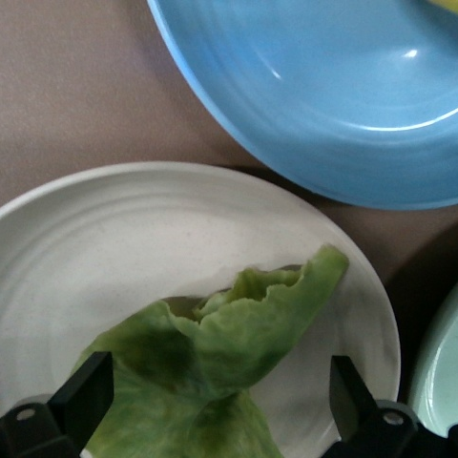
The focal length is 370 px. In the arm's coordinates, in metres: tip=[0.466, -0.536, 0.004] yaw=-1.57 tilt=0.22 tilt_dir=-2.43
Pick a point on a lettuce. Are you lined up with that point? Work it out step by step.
Lettuce: at (190, 355)
Spot straight below the gripper: (222, 372)
Gap right in the picture ≈ -0.014 m
Gap up in the picture ≈ 0.016 m
Picture right, in the arm's axes = (cos(yaw), sin(yaw)) = (cos(-1.57), sin(-1.57)) = (0.001, -1.000)
Picture up, in the arm's axes = (-sin(yaw), cos(yaw)) = (1.000, 0.001)
Move = gap right × picture right + gap up × picture up = -0.014 × (0.001, -1.000) + 0.016 × (1.000, 0.001) = (0.016, 0.014) m
New position = tip + move = (0.466, -0.536) + (0.016, 0.014) = (0.482, -0.522) m
Distance to move = √(0.016² + 0.014²) = 0.021 m
Lined up (within 0.02 m)? 0.021 ≥ 0.02, so no
